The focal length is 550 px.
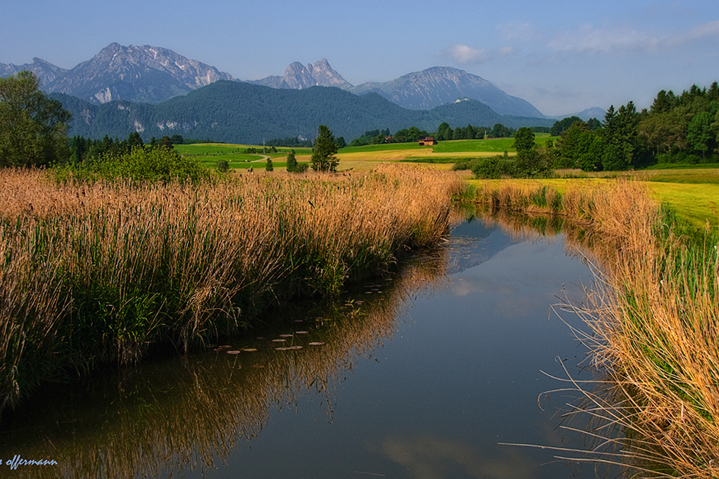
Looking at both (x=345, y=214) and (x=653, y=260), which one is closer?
(x=653, y=260)

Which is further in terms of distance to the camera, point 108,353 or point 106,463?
point 108,353

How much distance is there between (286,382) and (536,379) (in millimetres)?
2840

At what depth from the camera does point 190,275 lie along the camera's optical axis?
23.1 feet

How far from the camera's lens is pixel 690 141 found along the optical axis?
70954mm

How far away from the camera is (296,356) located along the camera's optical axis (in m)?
6.98

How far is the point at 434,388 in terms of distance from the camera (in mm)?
6062

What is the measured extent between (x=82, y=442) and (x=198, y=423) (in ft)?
3.27

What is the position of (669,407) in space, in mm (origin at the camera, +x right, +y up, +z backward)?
(2364, -1281, -4225)

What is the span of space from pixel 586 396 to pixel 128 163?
431 inches

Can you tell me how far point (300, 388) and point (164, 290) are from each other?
2140 millimetres

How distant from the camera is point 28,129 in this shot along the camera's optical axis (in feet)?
144

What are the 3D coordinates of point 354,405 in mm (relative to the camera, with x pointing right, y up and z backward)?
(-54, -1698, -5646)

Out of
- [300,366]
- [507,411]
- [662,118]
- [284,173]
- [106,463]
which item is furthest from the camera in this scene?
[662,118]

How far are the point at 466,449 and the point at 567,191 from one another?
64.4ft

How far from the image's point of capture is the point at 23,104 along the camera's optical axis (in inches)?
1860

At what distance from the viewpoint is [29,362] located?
17.1 feet

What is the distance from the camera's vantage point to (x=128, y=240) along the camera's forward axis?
643cm

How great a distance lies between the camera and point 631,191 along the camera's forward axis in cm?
1561

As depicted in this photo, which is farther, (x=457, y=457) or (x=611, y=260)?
(x=611, y=260)

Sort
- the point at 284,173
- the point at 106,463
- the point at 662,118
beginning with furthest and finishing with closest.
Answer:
the point at 662,118
the point at 284,173
the point at 106,463

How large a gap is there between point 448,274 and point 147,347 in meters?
6.94

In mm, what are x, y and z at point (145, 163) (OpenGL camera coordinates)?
(-5003, 1790, -12918)
